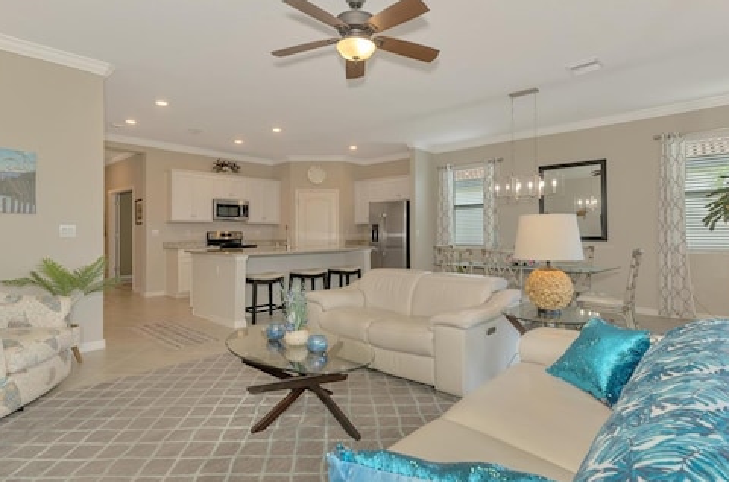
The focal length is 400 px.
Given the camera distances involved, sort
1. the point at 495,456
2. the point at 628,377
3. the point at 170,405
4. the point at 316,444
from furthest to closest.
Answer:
the point at 170,405 > the point at 316,444 > the point at 628,377 > the point at 495,456

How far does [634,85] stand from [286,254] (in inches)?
185

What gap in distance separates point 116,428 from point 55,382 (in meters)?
0.83

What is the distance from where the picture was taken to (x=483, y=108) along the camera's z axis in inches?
210

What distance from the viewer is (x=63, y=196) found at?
12.2ft

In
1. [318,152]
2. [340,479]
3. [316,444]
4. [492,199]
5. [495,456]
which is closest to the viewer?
[340,479]

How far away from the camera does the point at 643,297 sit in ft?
17.9

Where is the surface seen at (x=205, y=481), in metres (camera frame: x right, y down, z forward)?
(-0.76, 1.15, 1.94)

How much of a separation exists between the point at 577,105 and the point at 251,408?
5.13 meters

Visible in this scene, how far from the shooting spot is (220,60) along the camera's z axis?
12.2 feet

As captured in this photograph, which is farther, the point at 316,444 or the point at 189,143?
the point at 189,143

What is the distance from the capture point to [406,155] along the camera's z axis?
8.16 metres

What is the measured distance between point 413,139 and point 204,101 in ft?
11.5

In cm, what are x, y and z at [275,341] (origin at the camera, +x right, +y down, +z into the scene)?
(-61, 68, 275)

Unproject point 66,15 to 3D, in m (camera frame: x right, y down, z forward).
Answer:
(-2.24, -1.69, 2.96)

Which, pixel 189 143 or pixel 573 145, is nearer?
pixel 573 145

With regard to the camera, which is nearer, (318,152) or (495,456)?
(495,456)

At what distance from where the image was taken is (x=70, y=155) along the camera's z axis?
3.75 meters

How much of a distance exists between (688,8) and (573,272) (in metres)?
2.70

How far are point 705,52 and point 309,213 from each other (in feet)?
21.6

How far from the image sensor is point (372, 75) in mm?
4186

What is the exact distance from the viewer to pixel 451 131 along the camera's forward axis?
648 cm

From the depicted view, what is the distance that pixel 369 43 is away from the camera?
2.49 metres
